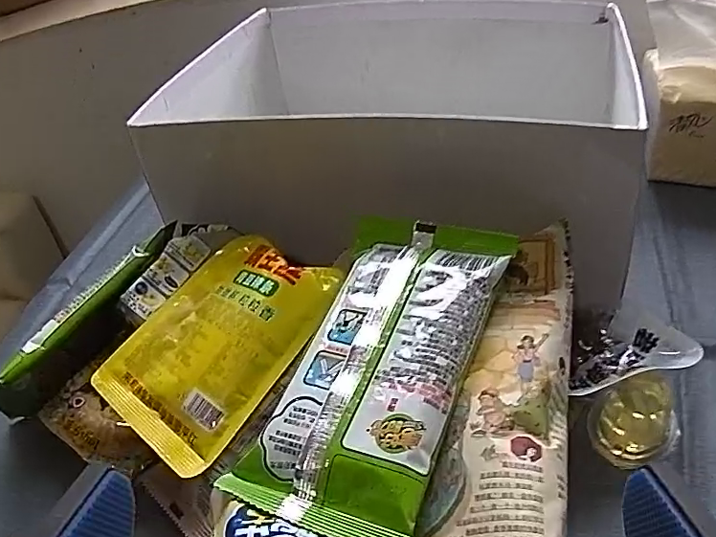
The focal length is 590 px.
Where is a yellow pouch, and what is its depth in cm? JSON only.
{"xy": [194, 370], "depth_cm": 26.2}
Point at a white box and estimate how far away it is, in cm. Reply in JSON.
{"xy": [525, 85], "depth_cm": 43.1}
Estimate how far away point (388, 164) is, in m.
0.292
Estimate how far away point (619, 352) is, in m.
0.271
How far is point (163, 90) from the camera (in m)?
0.349
